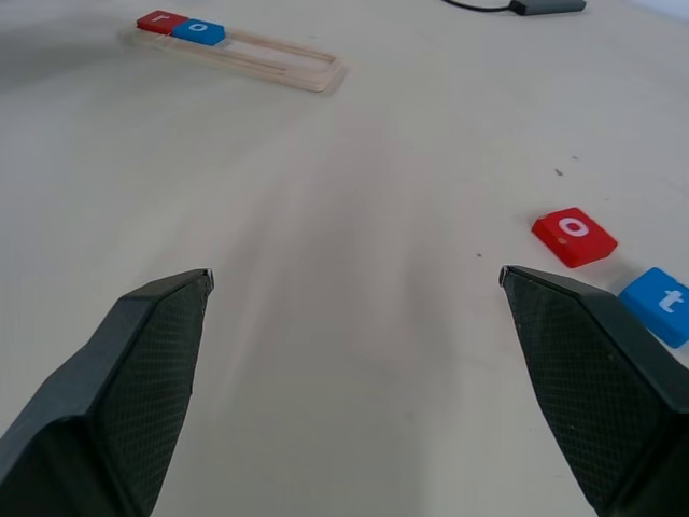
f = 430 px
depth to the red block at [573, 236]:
0.212 meters
